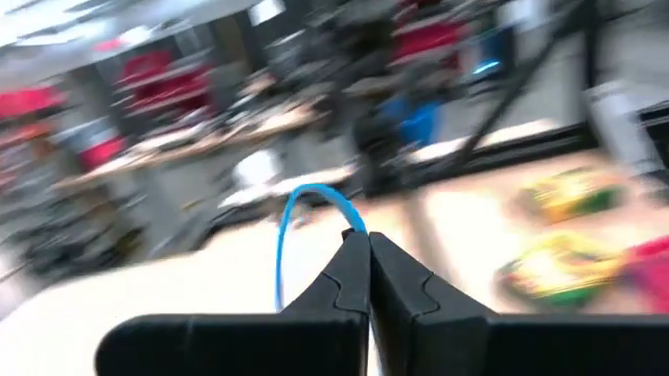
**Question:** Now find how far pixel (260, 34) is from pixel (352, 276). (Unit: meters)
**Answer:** 4.105 meters

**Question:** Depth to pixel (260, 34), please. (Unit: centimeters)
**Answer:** 369.8 centimeters

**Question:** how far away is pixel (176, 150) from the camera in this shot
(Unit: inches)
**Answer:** 77.0 inches

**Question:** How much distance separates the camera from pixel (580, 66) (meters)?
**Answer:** 0.522 meters

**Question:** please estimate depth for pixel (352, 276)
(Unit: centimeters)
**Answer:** 7.4 centimeters

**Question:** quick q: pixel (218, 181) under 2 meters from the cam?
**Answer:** no

